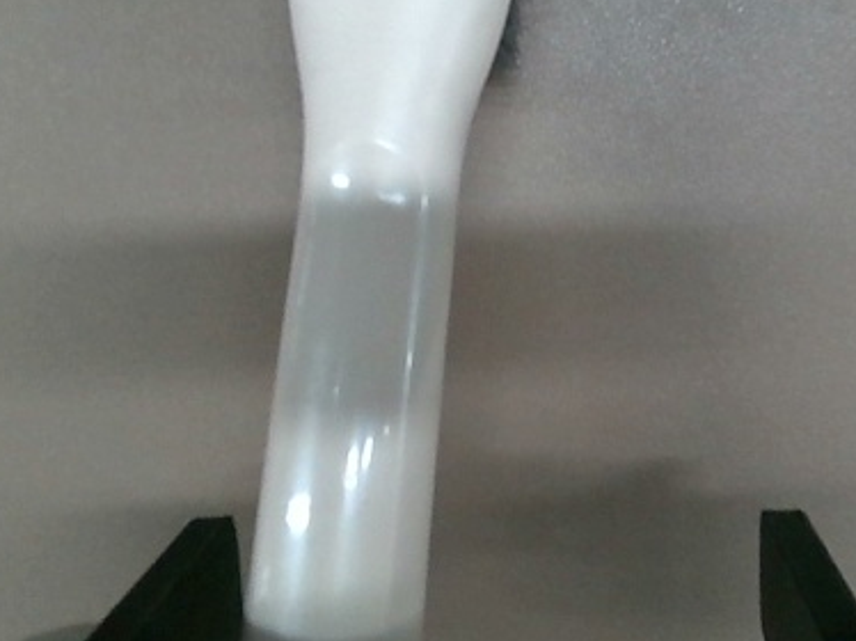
**The gripper should point straight at the brush handle at (381,232). How far must it move in each in-plane direction in cm?**
Left: 1.5 centimetres; up: 6.0 centimetres.

